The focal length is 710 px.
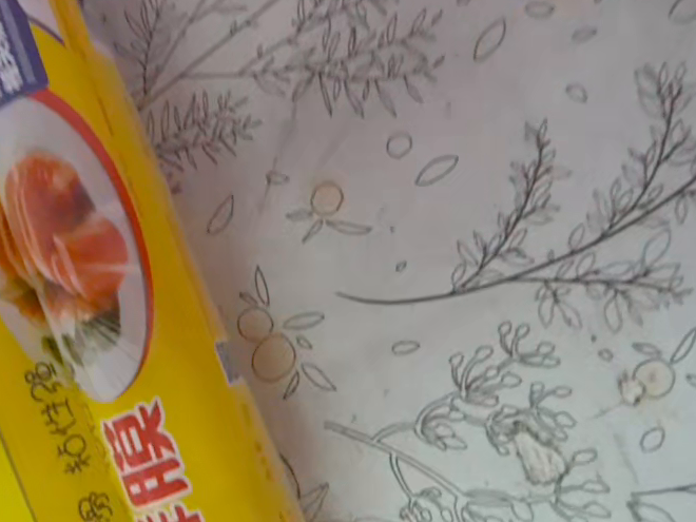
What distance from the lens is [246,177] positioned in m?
0.20

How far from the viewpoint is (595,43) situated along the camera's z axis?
18.5cm

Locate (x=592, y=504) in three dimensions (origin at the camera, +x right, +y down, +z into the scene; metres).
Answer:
(0.060, 0.057, 0.181)

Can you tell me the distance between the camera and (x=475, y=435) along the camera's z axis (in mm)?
186

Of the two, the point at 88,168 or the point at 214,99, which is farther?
the point at 214,99

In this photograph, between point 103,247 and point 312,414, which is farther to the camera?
point 312,414

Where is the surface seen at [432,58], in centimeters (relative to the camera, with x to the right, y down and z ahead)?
(2.0, -4.7, 19.0)

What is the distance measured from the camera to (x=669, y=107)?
182mm

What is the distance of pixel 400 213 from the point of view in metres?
0.19

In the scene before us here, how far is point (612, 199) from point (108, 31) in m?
0.14

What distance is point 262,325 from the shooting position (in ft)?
0.64

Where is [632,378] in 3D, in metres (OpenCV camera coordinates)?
(0.068, 0.027, 0.181)

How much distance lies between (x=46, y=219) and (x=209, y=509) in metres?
0.07

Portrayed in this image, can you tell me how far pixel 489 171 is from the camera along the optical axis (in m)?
0.19

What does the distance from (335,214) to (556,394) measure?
0.07 metres

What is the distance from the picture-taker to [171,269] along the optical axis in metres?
0.17

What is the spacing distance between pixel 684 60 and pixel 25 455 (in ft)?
0.60

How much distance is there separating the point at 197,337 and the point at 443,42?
0.308ft

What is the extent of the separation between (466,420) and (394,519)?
3.2 centimetres

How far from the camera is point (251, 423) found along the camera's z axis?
167 millimetres

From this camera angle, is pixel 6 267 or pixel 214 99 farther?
pixel 214 99
